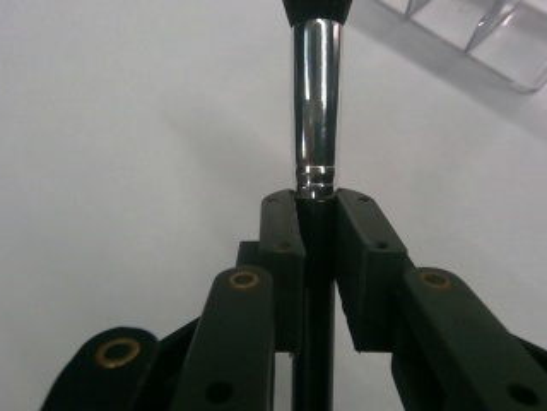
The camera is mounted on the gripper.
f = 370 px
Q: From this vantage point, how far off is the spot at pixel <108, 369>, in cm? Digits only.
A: 5.2
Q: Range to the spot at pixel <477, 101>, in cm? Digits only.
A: 19.7
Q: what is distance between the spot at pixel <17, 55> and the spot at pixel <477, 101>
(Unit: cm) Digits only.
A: 27.7
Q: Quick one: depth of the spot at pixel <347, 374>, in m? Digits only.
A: 0.152
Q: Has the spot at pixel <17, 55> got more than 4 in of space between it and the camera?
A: yes
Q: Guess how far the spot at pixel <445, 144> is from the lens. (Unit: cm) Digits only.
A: 18.9
